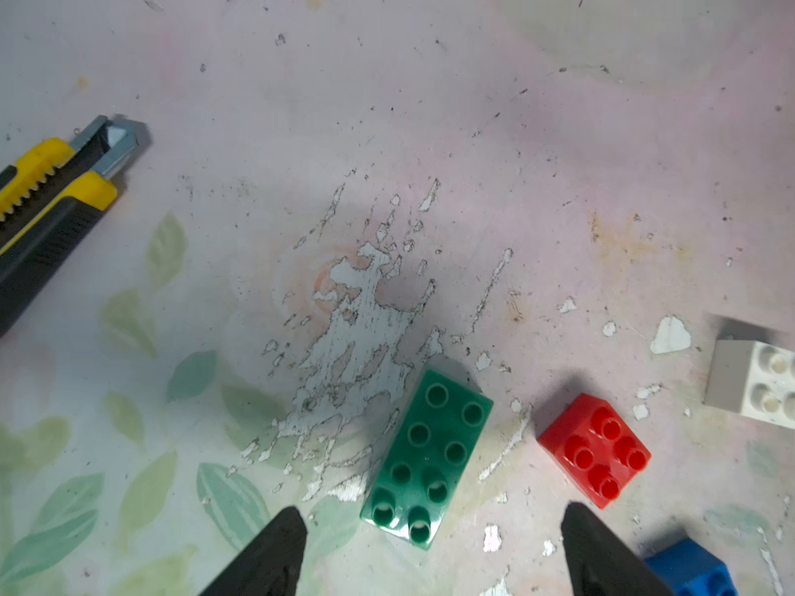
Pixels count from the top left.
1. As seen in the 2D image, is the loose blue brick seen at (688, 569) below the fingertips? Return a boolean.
True.
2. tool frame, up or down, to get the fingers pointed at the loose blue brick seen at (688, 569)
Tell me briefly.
It's down in the gripper's frame.
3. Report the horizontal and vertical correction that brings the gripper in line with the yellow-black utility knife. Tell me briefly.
16.3 centimeters to the left and 6.2 centimeters up, roughly.
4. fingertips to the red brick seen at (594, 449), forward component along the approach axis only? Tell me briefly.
The red brick seen at (594, 449) is 4.0 centimeters ahead.
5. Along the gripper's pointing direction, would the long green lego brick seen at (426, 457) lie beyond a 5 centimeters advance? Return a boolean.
False
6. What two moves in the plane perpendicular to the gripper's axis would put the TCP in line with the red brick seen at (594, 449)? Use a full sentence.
The gripper should go 6.7 centimeters to the right and 2.1 centimeters down.
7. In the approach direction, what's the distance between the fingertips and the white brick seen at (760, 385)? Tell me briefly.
Close to 5.6 centimeters.
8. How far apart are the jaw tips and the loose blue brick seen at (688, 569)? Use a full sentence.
The fingertips are 13.6 centimeters from the loose blue brick seen at (688, 569).
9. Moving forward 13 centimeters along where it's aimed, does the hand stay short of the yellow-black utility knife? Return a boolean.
False
